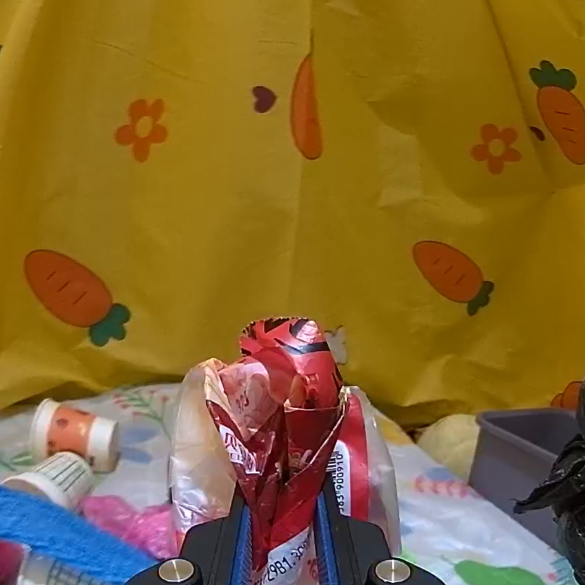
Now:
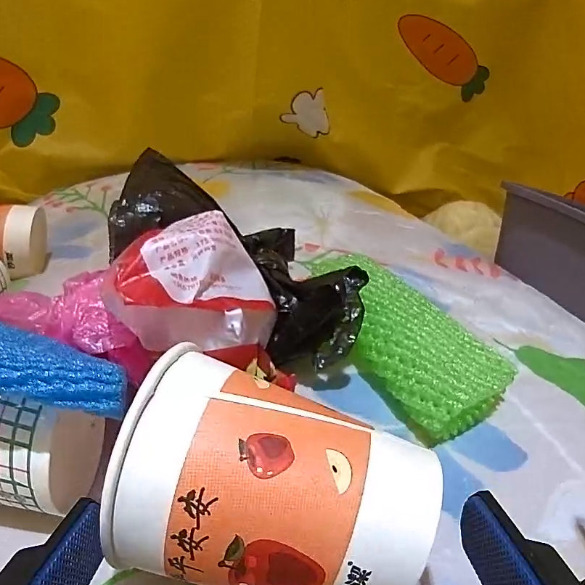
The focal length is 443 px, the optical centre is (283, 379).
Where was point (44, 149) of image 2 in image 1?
[116, 353]
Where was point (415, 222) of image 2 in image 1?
[408, 447]
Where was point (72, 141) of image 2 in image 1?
[139, 349]
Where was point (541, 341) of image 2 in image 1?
[481, 555]
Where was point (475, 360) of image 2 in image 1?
hidden
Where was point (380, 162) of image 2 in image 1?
[392, 379]
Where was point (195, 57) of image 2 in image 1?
[240, 298]
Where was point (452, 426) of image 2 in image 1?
out of view
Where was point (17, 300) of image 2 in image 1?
[106, 512]
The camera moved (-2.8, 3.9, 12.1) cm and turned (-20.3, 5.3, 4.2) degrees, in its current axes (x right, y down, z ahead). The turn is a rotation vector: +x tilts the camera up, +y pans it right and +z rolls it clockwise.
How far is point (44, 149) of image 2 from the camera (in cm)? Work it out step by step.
In image 1: (116, 353)
Lens distortion: too large to triangulate
Depth ≈ 38.1 cm
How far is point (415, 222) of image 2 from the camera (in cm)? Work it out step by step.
In image 1: (408, 447)
Lens distortion: too large to triangulate
Depth ≈ 38.6 cm
